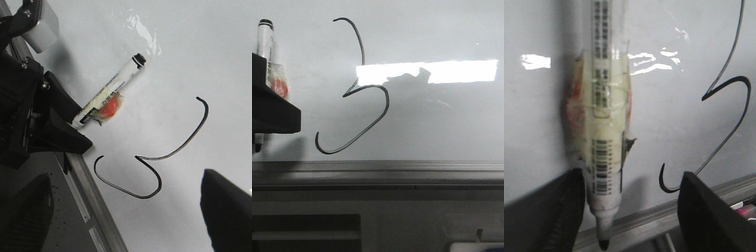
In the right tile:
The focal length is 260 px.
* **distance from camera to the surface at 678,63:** 5 in.
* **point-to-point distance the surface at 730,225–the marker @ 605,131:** 2 in.
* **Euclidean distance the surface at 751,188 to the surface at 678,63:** 5 in.
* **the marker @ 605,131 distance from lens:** 4 in.
